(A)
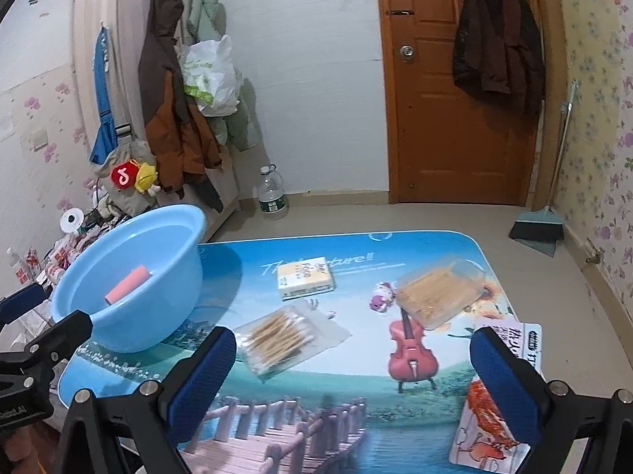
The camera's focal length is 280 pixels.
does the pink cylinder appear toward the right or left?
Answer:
left
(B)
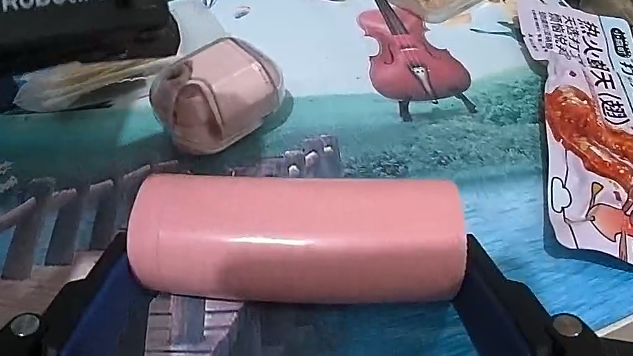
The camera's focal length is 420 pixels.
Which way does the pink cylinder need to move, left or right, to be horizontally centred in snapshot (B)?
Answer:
right
